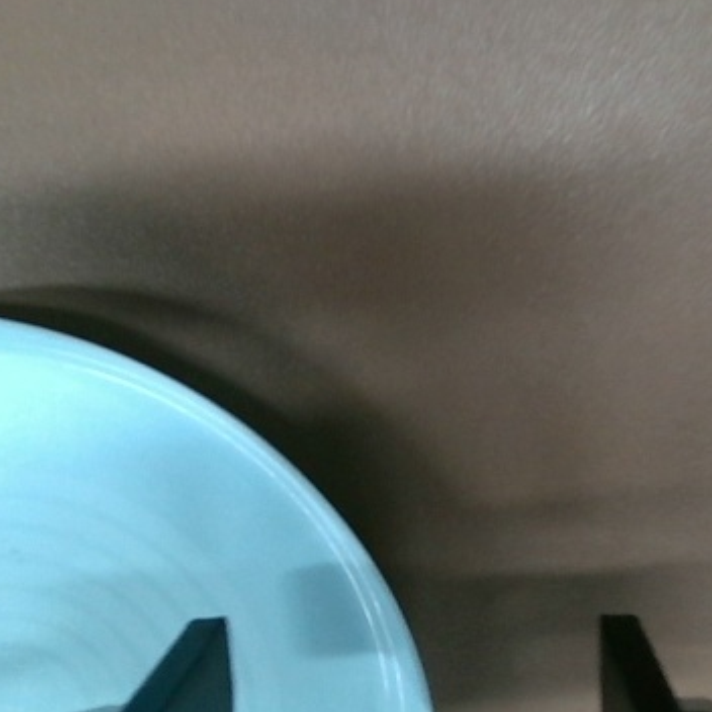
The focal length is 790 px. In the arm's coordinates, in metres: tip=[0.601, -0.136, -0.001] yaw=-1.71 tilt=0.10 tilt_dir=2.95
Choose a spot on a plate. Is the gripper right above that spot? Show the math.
Plate: at (31, 502)
Going straight down, the gripper lands at: (414, 644)
Gap right in the picture ≈ -0.081 m
Gap up in the picture ≈ 0.030 m
Picture right, in the arm's axes = (cos(yaw), sin(yaw)) = (cos(-1.71), sin(-1.71)) = (-0.139, -0.990)
Picture up, in the arm's axes = (-sin(yaw), cos(yaw)) = (0.990, -0.139)
Move = gap right × picture right + gap up × picture up = -0.081 × (-0.139, -0.990) + 0.030 × (0.990, -0.139) = (0.041, 0.076) m
New position = tip + move = (0.601, -0.136) + (0.041, 0.076) = (0.642, -0.060) m
Distance to move = √(0.041² + 0.076²) = 0.086 m
Lined up (within 0.02 m)? 0.086 ≥ 0.02, so no
